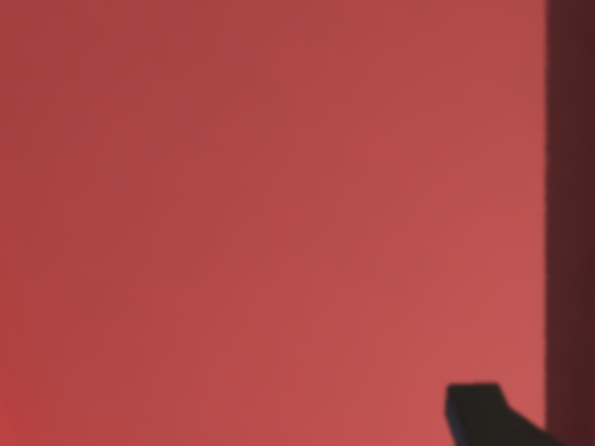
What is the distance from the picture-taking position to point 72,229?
24.8 centimetres

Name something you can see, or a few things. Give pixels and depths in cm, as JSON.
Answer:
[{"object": "tray", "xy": [235, 92], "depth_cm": 22.8}]

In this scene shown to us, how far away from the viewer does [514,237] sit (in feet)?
0.81

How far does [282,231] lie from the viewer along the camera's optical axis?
248mm

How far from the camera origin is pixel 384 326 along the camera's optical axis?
263mm

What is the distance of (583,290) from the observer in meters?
0.26

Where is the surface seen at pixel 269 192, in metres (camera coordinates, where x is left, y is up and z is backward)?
(0.009, 0.009, -0.242)

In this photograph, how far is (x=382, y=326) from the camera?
0.26m

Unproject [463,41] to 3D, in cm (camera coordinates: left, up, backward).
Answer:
(-4.6, 5.0, -22.1)

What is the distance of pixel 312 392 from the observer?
0.904 feet

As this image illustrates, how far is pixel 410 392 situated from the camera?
0.902 feet
